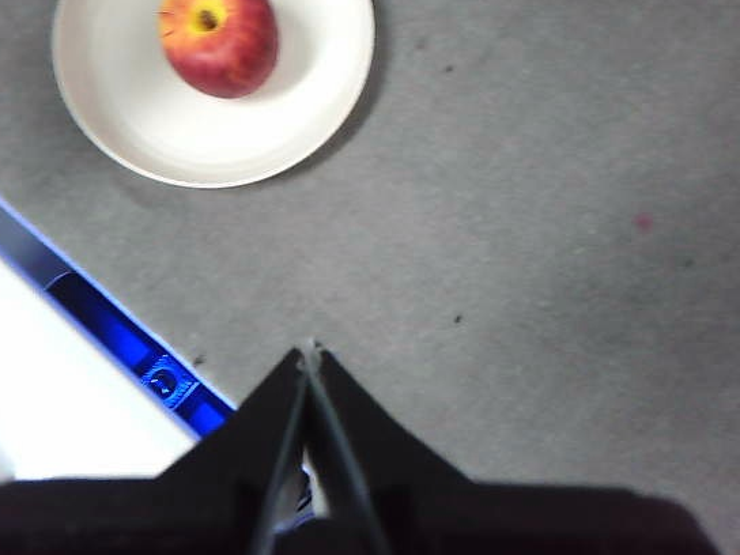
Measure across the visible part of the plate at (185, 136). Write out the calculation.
Actual size ≈ 20.2 cm
Opposite edges: (52, 53), (372, 53)
Size in the image = 372 - 52 = 320 px
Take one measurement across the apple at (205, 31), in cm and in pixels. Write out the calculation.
Actual size ≈ 6.7 cm
Opposite edges: (159, 31), (276, 31)
Size in the image = 276 - 159 = 117 px
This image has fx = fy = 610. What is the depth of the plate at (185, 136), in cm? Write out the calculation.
Distance from the camera = focal length * actual size / size in the image = 610 * 20.2 / 320 = 38.5 cm
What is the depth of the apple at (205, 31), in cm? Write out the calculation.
Distance from the camera = focal length * actual size / size in the image = 610 * 6.7 / 117 = 34.9 cm
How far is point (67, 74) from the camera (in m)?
0.39
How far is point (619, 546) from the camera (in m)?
0.05
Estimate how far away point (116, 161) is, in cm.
39.8
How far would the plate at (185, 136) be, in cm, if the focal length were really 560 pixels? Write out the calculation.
Distance from the camera = focal length * actual size / size in the image = 560 * 20.2 / 320 = 35.4 cm
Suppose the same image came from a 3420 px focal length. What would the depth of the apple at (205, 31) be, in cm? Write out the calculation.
Distance from the camera = focal length * actual size / size in the image = 3420 * 6.7 / 117 = 195.8 cm
